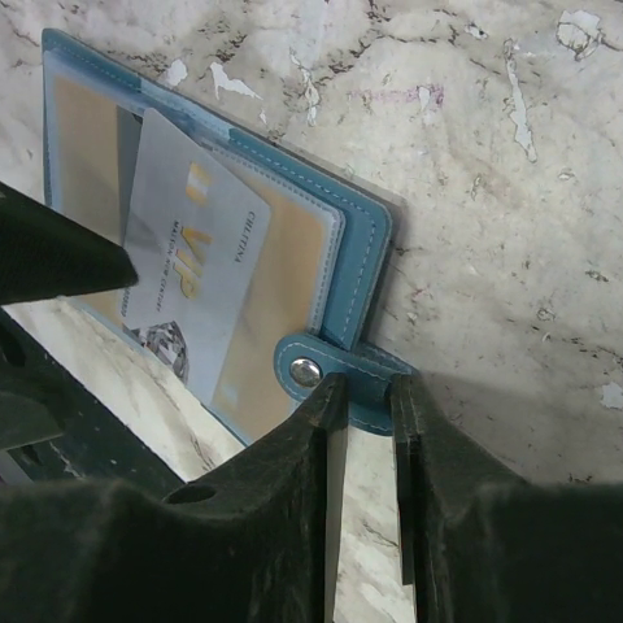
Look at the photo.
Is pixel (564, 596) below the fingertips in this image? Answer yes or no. Yes
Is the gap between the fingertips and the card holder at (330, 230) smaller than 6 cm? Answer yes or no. Yes
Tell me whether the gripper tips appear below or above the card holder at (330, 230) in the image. Below
